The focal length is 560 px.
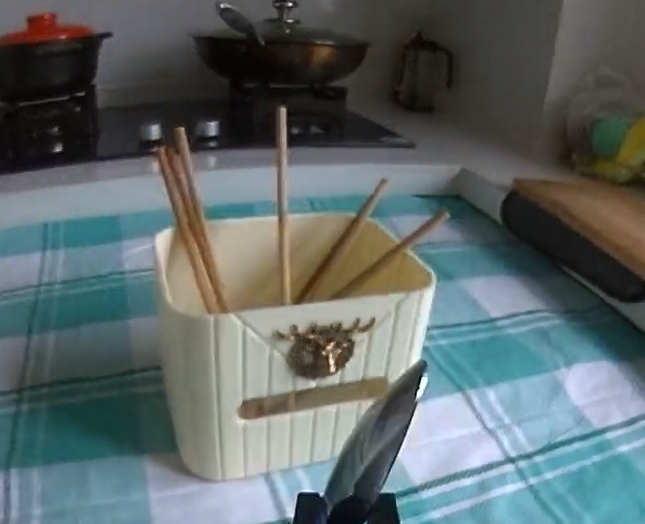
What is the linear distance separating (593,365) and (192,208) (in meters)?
0.388

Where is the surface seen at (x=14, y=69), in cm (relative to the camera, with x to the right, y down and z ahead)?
(-48.8, -33.0, 77.3)

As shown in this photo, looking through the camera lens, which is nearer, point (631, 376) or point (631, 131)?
point (631, 376)

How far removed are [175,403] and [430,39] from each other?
3.959ft

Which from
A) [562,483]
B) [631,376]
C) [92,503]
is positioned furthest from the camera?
[631,376]

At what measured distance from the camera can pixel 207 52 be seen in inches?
36.34

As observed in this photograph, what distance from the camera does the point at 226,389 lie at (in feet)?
0.998

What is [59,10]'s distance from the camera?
1030 mm

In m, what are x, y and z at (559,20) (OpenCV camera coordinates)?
(0.419, -0.459, 0.899)

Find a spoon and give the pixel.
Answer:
[377, 443]

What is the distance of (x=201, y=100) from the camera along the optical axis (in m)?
1.171

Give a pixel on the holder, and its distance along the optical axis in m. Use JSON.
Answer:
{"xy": [291, 347], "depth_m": 0.306}

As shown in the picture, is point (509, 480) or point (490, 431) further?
point (490, 431)

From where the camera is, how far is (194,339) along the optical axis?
0.289 m

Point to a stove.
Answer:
(173,134)

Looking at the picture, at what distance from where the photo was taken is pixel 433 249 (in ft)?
2.267

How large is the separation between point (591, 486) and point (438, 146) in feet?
2.339

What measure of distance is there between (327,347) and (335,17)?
1139 millimetres

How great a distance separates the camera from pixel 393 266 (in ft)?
1.248

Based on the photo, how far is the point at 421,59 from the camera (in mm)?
1237
